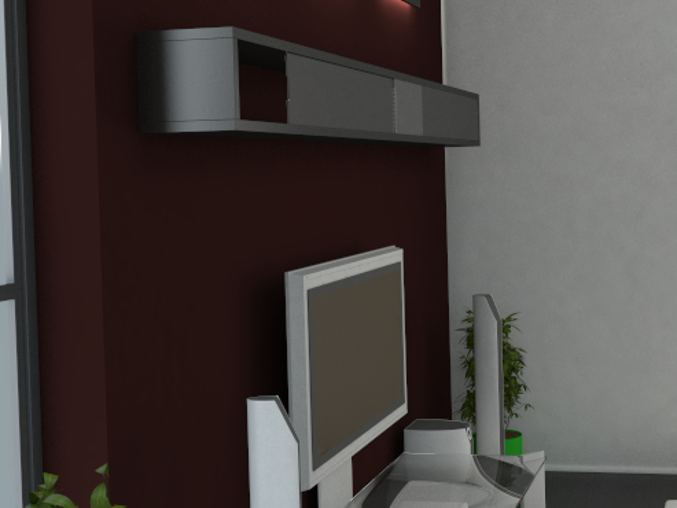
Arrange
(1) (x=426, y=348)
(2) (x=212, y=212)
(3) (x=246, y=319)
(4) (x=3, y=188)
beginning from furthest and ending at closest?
(1) (x=426, y=348), (3) (x=246, y=319), (2) (x=212, y=212), (4) (x=3, y=188)

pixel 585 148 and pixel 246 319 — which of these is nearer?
pixel 246 319

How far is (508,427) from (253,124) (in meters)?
4.24

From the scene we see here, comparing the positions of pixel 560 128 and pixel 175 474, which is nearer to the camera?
pixel 175 474

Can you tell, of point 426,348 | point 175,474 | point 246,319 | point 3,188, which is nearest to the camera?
point 3,188

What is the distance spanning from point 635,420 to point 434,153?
2.01 meters

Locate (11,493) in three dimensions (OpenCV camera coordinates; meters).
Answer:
(-0.88, 0.64, 3.44)

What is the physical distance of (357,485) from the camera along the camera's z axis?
18.7 feet

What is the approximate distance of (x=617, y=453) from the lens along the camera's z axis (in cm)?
727

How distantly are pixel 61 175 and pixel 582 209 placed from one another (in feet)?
14.3

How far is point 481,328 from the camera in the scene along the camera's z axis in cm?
655

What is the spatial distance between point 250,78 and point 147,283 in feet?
3.57

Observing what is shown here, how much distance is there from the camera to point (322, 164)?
525 cm

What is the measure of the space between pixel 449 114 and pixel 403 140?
0.97 m

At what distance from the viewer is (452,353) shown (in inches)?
297

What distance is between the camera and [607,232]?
7.19 m

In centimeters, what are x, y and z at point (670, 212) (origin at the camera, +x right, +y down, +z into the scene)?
(197, -25, 706)

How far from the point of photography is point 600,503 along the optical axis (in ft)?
21.7

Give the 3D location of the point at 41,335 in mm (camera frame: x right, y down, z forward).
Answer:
(-822, 226, 3530)

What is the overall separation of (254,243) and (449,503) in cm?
136

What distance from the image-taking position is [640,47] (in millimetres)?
7045

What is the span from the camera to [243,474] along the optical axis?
4412 mm

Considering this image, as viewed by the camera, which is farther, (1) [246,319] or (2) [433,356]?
(2) [433,356]
